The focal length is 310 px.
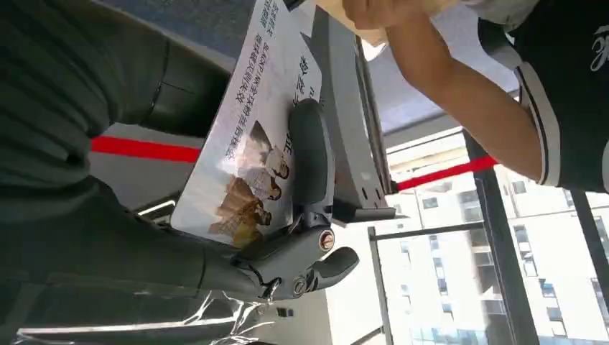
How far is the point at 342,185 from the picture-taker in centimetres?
116.7

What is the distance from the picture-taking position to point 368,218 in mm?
1043

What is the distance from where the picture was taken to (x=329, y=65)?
4.311 ft

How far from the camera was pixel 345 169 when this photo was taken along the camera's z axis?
1.171 metres

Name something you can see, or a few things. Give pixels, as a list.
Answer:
- card (247, 136)
